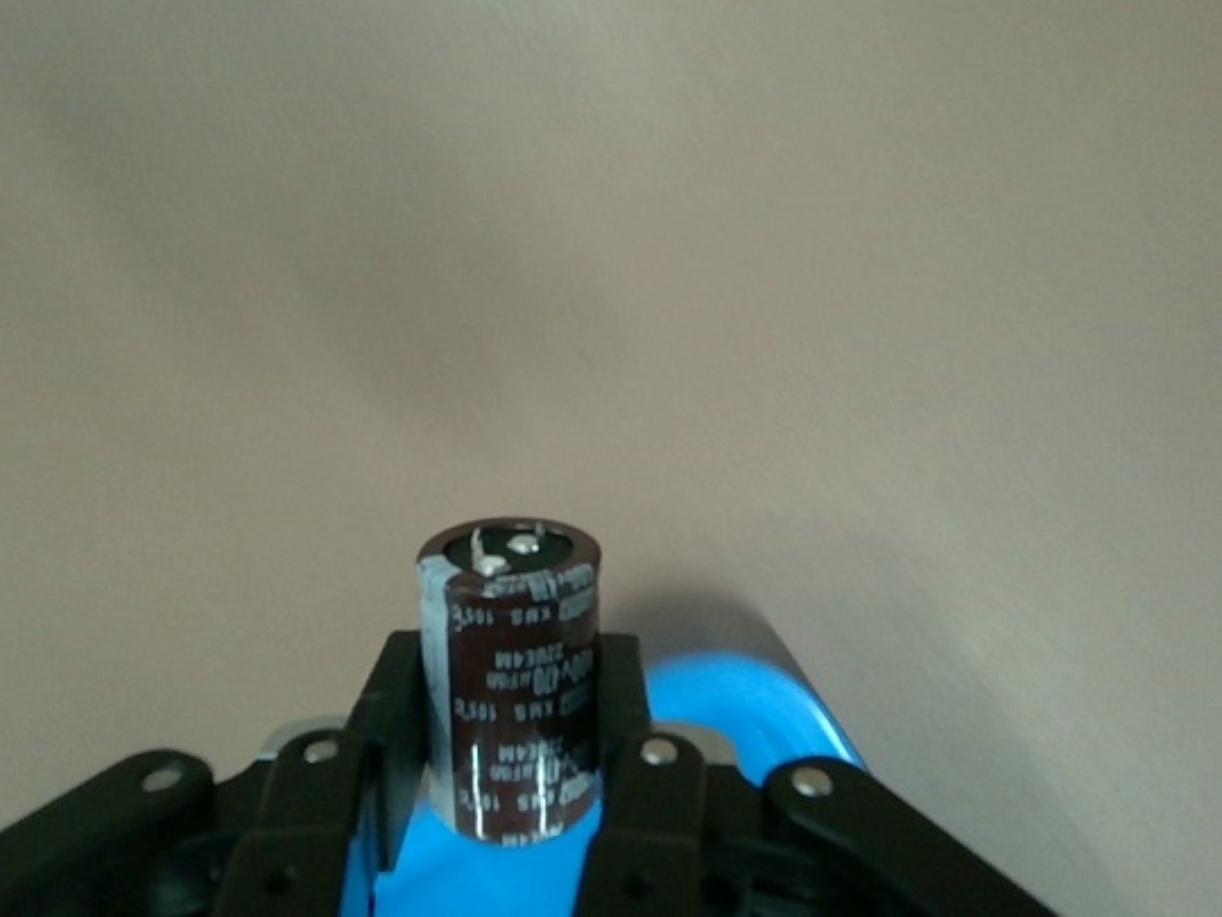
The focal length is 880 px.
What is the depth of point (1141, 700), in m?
0.270
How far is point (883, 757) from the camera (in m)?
0.281
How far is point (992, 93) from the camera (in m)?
0.257
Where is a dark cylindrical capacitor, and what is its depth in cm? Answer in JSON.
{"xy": [514, 680], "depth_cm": 13.4}
